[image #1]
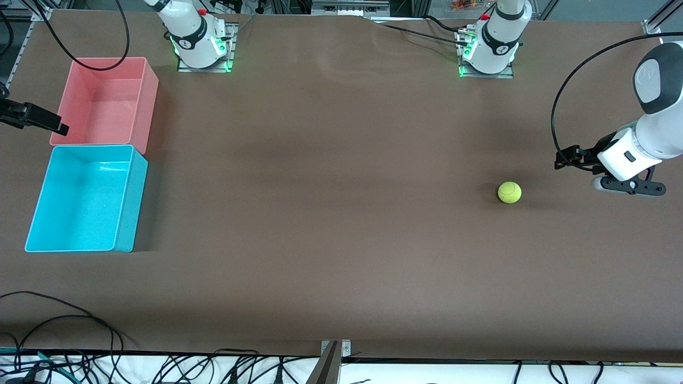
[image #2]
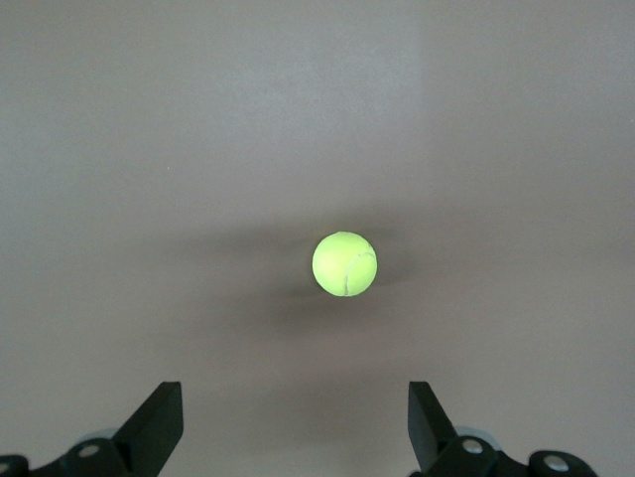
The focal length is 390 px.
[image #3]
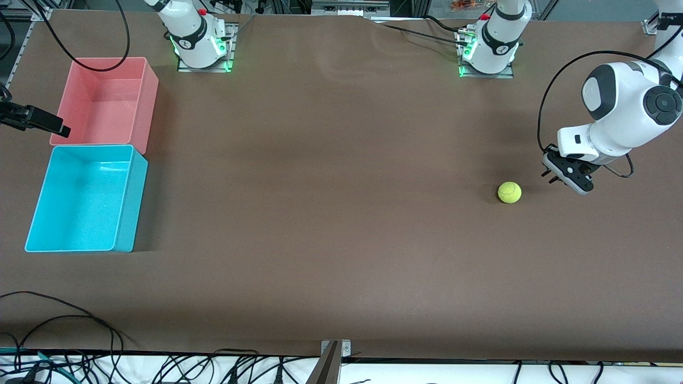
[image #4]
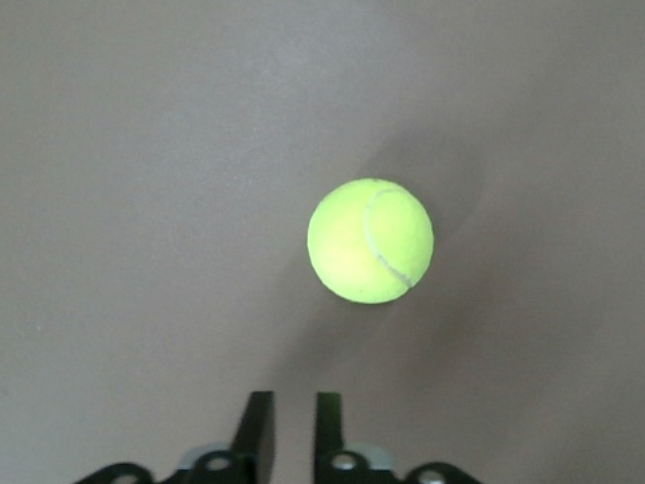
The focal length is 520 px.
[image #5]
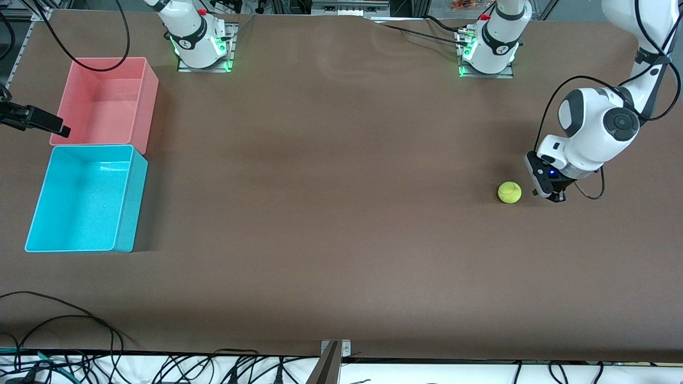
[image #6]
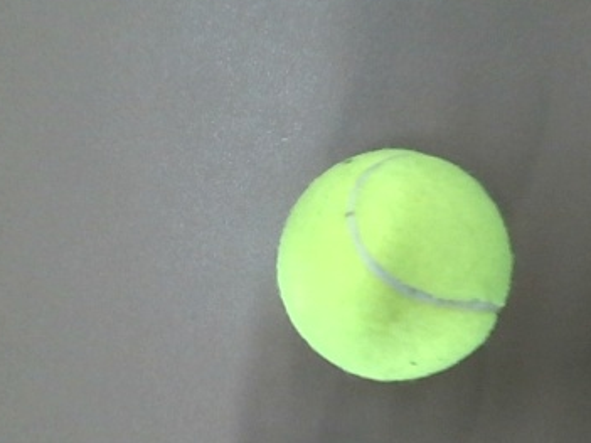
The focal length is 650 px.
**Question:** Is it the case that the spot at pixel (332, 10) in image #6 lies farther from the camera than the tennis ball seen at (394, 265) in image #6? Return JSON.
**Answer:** {"answer": true}

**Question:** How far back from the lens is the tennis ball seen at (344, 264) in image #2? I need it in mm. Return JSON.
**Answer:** {"answer_mm": 370}

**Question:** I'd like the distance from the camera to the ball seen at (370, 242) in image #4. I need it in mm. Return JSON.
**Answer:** {"answer_mm": 252}

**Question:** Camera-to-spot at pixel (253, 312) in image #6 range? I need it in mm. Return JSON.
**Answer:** {"answer_mm": 223}

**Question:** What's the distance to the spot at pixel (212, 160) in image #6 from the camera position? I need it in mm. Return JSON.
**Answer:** {"answer_mm": 222}

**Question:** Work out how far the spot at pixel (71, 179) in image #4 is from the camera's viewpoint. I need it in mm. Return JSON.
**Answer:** {"answer_mm": 307}

